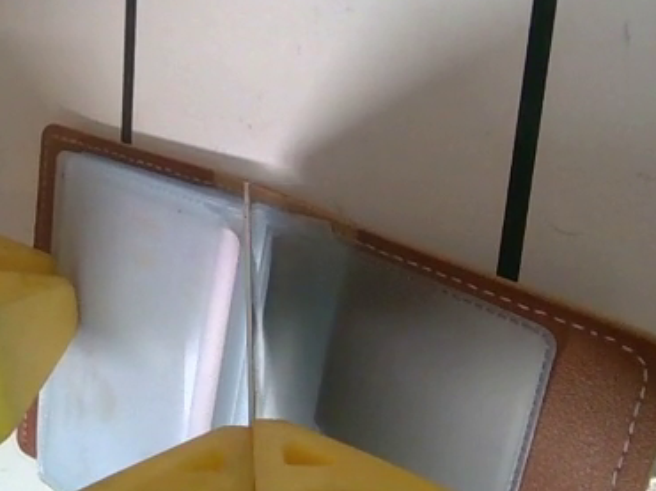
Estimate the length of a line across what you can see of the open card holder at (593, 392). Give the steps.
Physical size ≈ 12.8 cm
Edge pixels: (80, 314), (648, 481)
Apparent size = √((648 - 80)² + (481 - 314)²) = 592 px
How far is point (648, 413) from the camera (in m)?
0.11
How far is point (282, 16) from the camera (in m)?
0.15
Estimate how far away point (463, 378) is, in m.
0.13
